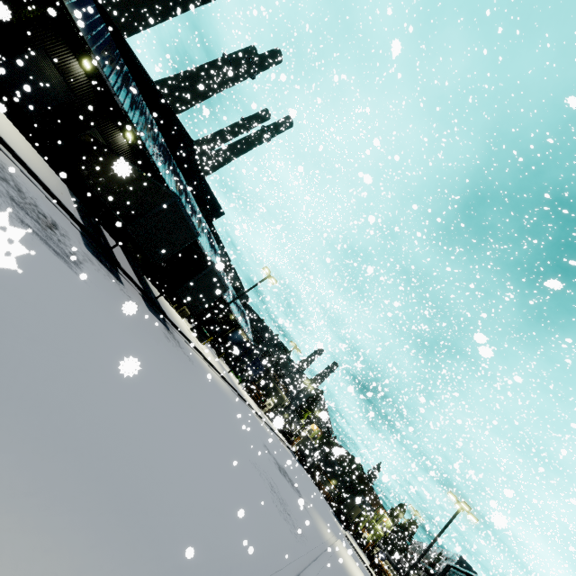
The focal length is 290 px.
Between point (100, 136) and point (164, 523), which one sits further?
point (100, 136)

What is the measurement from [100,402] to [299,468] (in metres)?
48.2

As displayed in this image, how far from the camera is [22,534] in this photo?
107 inches

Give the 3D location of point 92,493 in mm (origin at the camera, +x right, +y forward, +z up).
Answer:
(-2597, 3820, -2728)

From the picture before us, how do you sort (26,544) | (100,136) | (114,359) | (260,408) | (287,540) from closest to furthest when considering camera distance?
(26,544) < (114,359) < (287,540) < (100,136) < (260,408)

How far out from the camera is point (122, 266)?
52.5 ft

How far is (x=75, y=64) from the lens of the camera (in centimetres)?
2019

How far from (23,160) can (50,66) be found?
1453 cm

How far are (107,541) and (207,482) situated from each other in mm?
4600

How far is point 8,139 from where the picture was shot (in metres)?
11.4

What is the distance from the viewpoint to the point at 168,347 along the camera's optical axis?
14633 mm

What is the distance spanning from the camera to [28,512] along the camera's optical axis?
9.52 ft

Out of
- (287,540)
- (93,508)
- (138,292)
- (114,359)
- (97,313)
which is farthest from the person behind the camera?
(138,292)

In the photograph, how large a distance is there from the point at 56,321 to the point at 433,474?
11883 mm

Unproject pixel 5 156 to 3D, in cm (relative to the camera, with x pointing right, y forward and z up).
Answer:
(-1032, 1054, 482)

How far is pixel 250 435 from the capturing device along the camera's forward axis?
2080 cm

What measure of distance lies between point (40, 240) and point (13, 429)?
6843 mm

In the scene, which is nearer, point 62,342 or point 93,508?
point 93,508

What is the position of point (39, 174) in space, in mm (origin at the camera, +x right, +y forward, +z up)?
(-10565, 12227, 4833)

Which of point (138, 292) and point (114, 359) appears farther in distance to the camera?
point (138, 292)

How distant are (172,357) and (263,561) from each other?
8.84 metres

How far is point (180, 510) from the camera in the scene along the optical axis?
5.52m

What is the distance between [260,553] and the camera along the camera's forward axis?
778 cm
